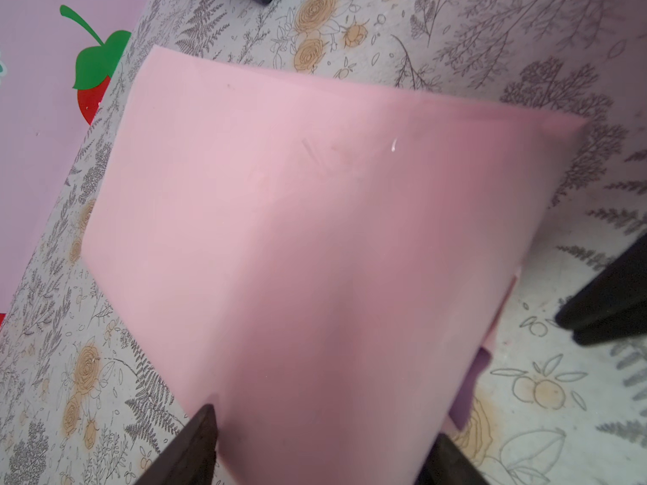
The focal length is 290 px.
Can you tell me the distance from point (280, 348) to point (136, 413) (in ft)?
0.705

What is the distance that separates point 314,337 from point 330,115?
0.067 m

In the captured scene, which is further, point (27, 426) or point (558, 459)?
point (27, 426)

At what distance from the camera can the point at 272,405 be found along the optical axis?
82 mm

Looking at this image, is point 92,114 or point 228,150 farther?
point 92,114

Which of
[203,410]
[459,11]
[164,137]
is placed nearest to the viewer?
[203,410]

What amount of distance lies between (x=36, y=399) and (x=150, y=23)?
0.457 metres

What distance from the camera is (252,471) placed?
8.1cm

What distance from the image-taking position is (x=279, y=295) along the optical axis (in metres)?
0.090

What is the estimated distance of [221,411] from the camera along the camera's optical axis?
91 millimetres

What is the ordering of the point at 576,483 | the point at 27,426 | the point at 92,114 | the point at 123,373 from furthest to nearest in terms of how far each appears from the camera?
the point at 92,114 → the point at 27,426 → the point at 123,373 → the point at 576,483

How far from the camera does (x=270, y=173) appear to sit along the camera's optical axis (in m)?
0.103

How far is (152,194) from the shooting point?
0.139 metres

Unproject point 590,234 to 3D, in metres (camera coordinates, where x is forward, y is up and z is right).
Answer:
(0.127, 0.003, 0.114)

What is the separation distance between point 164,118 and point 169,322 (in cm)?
9.7

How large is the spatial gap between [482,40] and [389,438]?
0.200 metres

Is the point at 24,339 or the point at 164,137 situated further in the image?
the point at 24,339

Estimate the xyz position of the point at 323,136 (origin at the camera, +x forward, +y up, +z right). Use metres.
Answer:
(0.096, 0.032, 0.000)

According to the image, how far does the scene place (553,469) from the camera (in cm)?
11.2

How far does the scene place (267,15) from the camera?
27.7 cm

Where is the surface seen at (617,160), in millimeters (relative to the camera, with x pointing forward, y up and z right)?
(131, 33, 127)

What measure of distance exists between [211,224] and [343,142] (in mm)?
59

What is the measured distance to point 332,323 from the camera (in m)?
0.079
